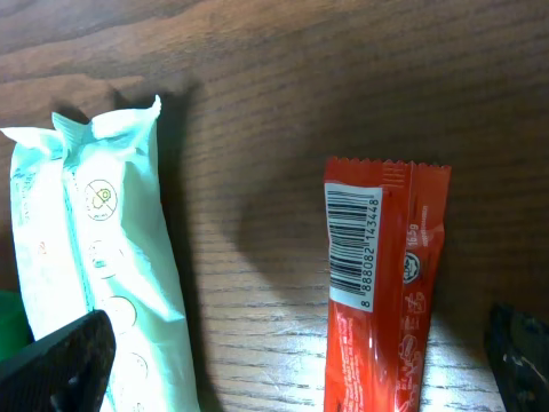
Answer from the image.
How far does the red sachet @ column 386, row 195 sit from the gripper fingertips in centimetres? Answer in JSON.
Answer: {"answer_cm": 4.5}
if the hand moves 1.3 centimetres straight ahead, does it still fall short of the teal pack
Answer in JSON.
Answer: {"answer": true}
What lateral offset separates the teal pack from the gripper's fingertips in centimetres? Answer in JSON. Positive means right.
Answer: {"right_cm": -6.4}
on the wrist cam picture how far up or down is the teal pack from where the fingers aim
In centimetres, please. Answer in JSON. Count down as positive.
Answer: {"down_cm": -1.3}
